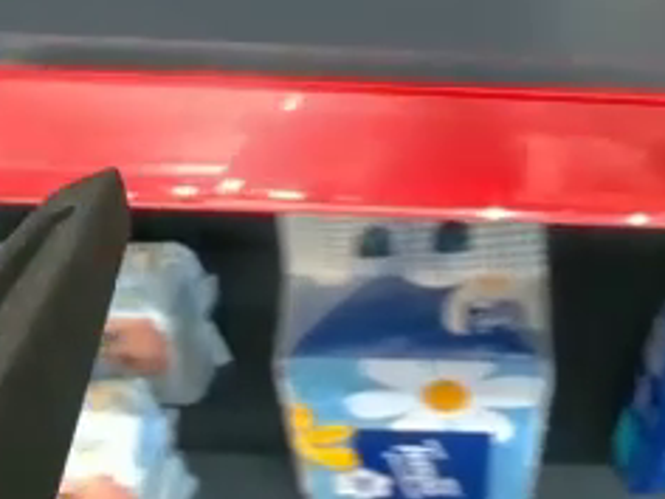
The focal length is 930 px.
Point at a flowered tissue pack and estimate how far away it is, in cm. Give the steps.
Pixel: (418, 328)
Edge pixels: (277, 376), (550, 381)
Apparent size = √((550 - 277)² + (381 - 376)²) = 273 px
True size ≈ 13.7 cm
Depth = focal length · true size / apparent size = 930 · 13.7 / 273 = 46.7 cm
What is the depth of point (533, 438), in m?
0.502
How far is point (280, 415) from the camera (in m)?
0.661
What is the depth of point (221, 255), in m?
0.752
